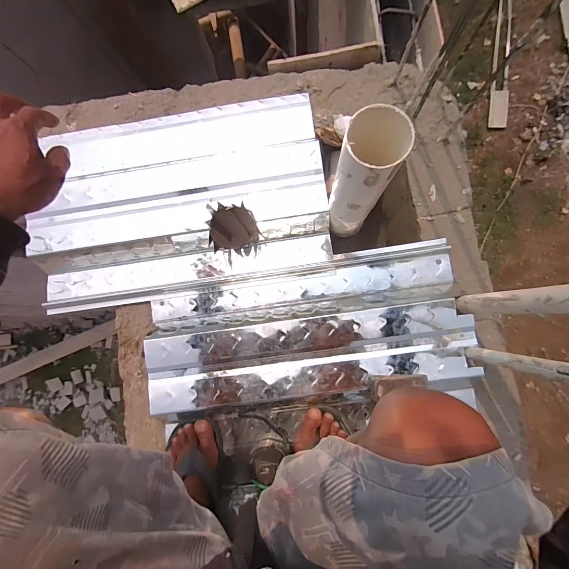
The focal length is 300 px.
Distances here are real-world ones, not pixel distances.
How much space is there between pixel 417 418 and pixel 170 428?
0.54 metres

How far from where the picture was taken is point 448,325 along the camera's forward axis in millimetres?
546

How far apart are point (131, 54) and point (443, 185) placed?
2.33 meters

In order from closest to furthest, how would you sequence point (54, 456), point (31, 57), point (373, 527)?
1. point (373, 527)
2. point (54, 456)
3. point (31, 57)

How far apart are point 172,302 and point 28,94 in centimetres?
195.4

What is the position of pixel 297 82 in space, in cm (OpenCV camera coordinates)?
(2.6, -42.0, 63.3)

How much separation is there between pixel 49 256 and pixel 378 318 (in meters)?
0.65

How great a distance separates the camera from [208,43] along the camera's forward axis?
7.118ft

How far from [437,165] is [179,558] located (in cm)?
70.3

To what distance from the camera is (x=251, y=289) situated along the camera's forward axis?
615 mm

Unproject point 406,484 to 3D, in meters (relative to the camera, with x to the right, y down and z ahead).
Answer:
(0.073, 0.120, 0.182)

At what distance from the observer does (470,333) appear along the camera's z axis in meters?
0.53

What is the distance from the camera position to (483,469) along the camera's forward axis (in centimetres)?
18.2

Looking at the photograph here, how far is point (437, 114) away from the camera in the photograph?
61.3 centimetres

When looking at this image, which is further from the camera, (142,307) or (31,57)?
(31,57)

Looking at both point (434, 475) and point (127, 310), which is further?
point (127, 310)

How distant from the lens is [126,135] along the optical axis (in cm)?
65.0

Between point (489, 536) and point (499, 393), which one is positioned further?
point (499, 393)

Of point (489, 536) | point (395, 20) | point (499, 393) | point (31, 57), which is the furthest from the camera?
point (31, 57)

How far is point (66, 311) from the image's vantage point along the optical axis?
0.64 m

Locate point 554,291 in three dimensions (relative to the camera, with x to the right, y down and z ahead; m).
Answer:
(0.297, 0.008, 0.336)

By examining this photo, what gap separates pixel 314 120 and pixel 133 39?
80.72 inches

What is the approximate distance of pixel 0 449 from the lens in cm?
19.9
